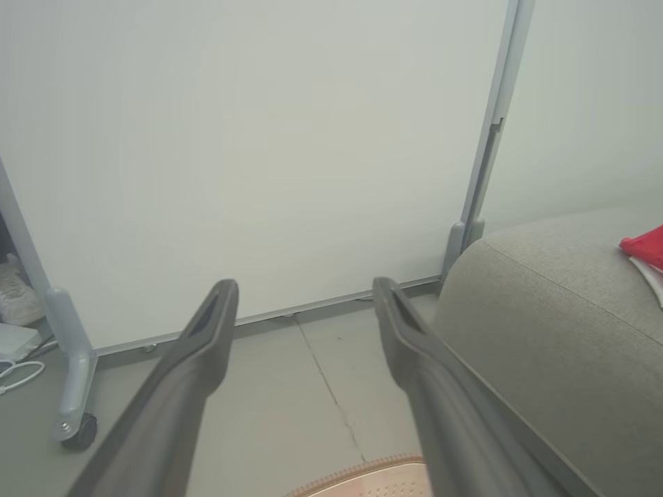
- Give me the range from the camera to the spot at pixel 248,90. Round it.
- 60 cm.
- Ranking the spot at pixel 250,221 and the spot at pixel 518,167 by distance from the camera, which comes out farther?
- The spot at pixel 518,167.
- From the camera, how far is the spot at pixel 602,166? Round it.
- 113 cm.
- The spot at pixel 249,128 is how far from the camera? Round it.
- 63 cm.
